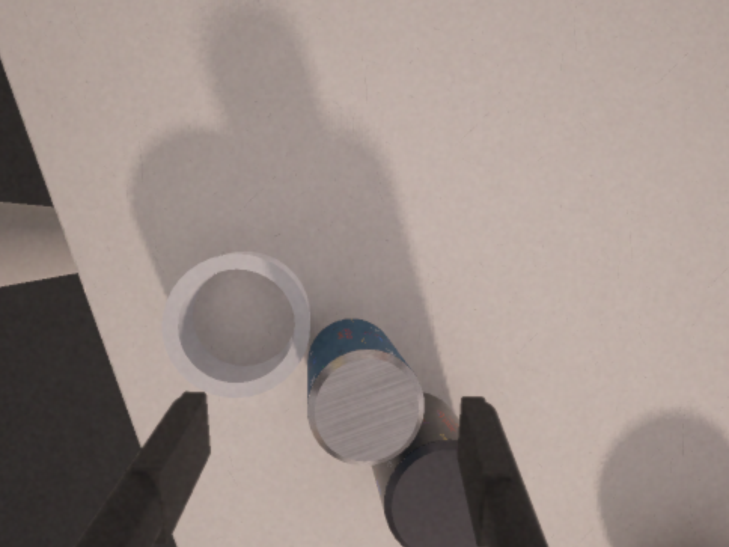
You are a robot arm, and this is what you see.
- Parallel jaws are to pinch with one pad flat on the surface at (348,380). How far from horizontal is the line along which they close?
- Approx. 90°
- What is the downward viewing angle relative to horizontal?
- Approx. 83°
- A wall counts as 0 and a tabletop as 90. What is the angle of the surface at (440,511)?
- Approx. 90°
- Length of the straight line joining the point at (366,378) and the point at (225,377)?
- Approx. 0.12 meters
